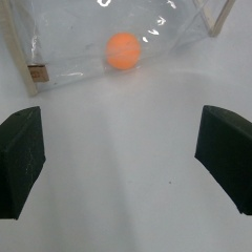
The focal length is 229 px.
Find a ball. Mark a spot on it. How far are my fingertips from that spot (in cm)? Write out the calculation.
Where the fingertips would meet: pixel (122, 139), depth ≈ 11.2 cm
Ball: pixel (123, 50), depth ≈ 28.9 cm
Forward = object depth - fingertip depth = 28.9 - 11.2 = 17.7 cm
Right of the fingertips ≈ 1.5 cm
Down from the fingertips ≈ -10.1 cm
Straight-line distance = sqrt(forward^2 + right^2 + down^2) = sqrt(17.7^2 + 1.5^2 + (-10.1)^2) = 20.4 cm
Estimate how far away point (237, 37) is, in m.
0.287
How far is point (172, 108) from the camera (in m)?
0.276
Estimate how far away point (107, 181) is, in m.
0.264
